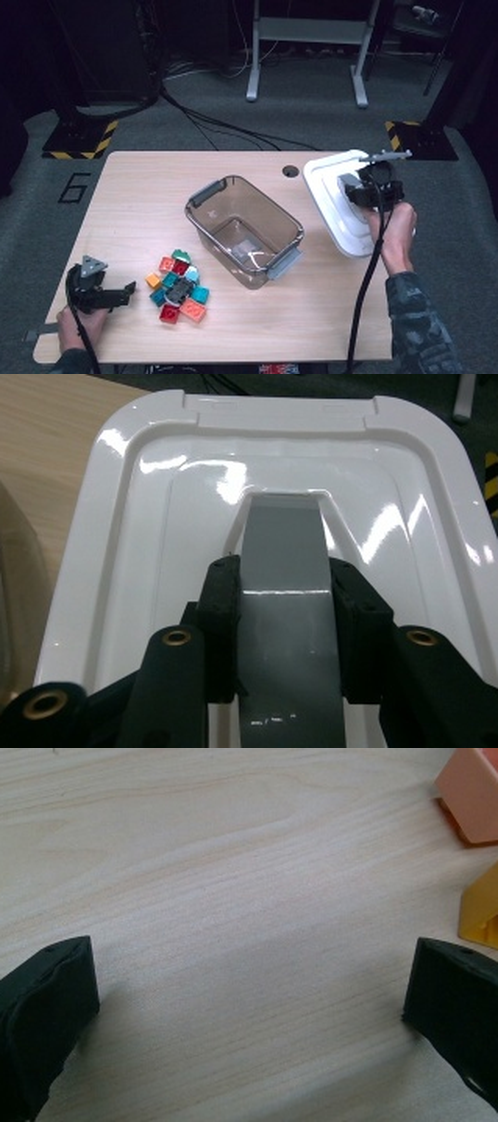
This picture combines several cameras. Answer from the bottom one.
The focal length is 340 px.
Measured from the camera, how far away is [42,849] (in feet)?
0.391

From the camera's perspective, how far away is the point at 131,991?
0.321ft

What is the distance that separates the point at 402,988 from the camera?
0.104m

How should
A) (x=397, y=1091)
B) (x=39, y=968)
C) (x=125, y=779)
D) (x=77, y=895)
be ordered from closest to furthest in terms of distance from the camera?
(x=39, y=968), (x=397, y=1091), (x=77, y=895), (x=125, y=779)

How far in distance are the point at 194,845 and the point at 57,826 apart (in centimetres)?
5.5

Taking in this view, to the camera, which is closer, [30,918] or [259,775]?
[30,918]

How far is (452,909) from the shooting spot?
0.387 feet

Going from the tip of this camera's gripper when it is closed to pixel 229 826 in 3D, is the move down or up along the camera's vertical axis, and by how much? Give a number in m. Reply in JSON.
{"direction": "up", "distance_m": 0.049}

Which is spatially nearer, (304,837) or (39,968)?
(39,968)

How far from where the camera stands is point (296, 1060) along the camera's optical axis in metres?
0.093

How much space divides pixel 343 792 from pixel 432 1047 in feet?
0.329

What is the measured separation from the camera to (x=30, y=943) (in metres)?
0.103

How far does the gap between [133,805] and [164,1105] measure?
110 millimetres

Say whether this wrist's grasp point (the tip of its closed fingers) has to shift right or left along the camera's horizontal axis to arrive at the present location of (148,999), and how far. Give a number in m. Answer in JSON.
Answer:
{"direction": "left", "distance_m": 0.030}

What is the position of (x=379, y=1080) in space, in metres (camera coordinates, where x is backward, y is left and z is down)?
(-0.092, -0.034, 0.039)

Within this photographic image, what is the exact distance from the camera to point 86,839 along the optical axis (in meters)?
0.123

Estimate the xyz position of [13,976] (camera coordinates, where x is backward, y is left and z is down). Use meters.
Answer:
(-0.064, 0.047, 0.008)

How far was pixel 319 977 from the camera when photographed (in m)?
0.104

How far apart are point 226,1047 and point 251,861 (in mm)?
65

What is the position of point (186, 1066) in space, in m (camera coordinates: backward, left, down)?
(-0.090, 0.017, 0.036)

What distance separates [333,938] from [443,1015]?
40 mm

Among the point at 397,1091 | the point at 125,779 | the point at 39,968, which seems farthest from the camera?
the point at 125,779

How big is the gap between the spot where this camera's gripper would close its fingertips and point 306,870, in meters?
0.037

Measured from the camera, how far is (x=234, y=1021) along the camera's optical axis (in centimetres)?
9.6

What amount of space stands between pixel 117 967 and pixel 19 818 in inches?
3.10

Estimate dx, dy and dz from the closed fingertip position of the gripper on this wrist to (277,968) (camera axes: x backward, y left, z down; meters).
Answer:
(0.010, -0.009, 0.003)

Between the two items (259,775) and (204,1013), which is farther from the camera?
(259,775)
